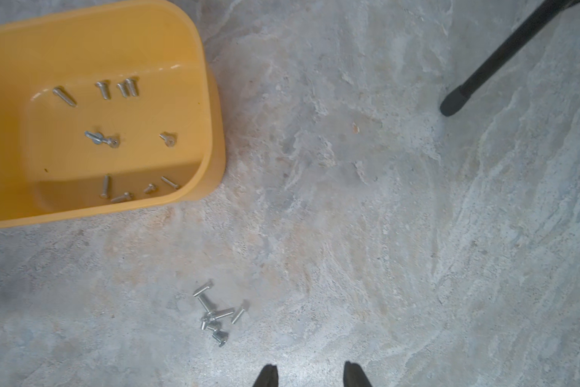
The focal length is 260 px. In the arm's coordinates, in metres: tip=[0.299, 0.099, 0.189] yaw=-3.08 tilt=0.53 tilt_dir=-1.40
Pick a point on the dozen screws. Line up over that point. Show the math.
Dozen screws: at (100, 139)
Where the gripper would land: (323, 289)
Gap right in the picture ≈ -0.247 m
Gap up in the picture ≈ 0.152 m
Picture right, in the arm's axes = (cos(yaw), sin(yaw)) = (cos(-3.08), sin(-3.08)) = (-0.998, -0.062)
Picture up, in the arm's axes = (-sin(yaw), cos(yaw)) = (0.062, -0.998)
Move = gap right × picture right + gap up × picture up = -0.247 × (-0.998, -0.062) + 0.152 × (0.062, -0.998) = (0.256, -0.136) m
Goal = tip + move = (0.299, 0.099) + (0.256, -0.136) = (0.555, -0.037) m
Distance to move = √(0.256² + (-0.136)²) = 0.290 m
Already lined up (within 0.02 m)? 0.290 ≥ 0.02, so no
